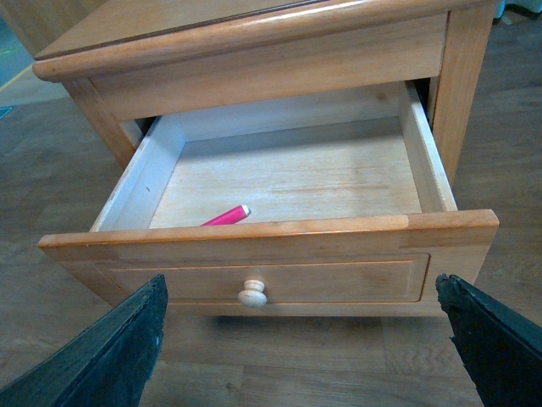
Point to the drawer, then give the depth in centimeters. column 279, row 255, 27 cm
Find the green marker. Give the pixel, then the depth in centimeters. can't see any green marker
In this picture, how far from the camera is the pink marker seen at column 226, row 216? 40 cm
